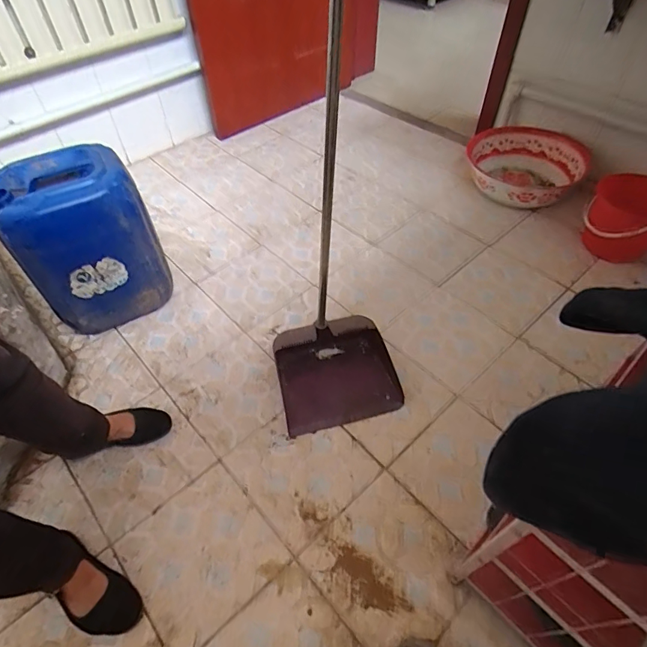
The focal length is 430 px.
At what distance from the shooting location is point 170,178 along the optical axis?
1.58 meters

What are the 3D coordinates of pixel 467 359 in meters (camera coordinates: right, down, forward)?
(0.358, 0.088, 1.084)

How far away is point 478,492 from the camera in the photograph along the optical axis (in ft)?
2.82

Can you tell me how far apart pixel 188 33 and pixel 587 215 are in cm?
143.0

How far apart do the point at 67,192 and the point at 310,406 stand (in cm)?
69.9

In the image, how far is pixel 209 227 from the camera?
4.612ft

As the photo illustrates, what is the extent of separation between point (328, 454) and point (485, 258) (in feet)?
2.46

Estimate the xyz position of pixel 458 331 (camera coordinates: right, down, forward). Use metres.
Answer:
(0.351, 0.018, 1.126)

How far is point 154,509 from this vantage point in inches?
33.60

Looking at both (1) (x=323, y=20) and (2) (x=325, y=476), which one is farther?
(1) (x=323, y=20)

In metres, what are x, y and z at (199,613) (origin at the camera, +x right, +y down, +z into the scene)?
(-0.217, 0.506, 0.748)

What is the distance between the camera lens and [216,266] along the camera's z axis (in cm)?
128.5

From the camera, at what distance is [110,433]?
879 millimetres

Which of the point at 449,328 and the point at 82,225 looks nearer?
the point at 82,225

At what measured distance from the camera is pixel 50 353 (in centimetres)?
103.5

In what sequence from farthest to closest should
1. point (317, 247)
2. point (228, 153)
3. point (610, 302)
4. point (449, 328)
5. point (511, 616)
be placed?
point (228, 153) → point (317, 247) → point (449, 328) → point (511, 616) → point (610, 302)

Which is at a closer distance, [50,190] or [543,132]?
[50,190]

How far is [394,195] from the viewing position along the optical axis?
148.9 cm

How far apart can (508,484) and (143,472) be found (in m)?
0.79

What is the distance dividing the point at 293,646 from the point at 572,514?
619 millimetres

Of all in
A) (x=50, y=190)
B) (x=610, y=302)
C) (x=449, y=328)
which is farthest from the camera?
(x=449, y=328)

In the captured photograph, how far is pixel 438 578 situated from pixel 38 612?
0.71 metres

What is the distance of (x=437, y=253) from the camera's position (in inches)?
51.93
